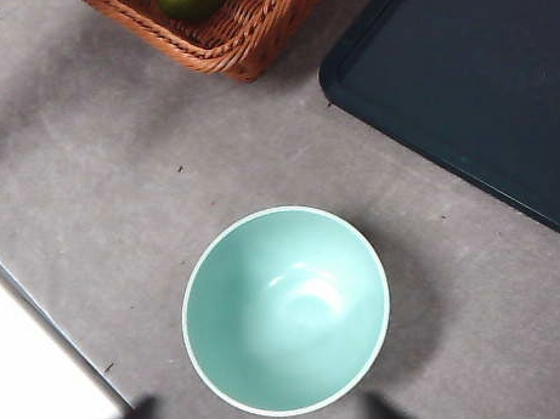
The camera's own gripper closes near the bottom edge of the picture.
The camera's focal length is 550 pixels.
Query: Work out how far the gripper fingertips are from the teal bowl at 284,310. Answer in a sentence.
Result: Distance from the claw tips to the teal bowl at 284,310 is estimated at 9 inches.
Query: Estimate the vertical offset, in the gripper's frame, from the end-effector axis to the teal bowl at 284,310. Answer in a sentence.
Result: The up/down offset of the teal bowl at 284,310 from the tool axis, in the end effector's frame, is 3 inches down.
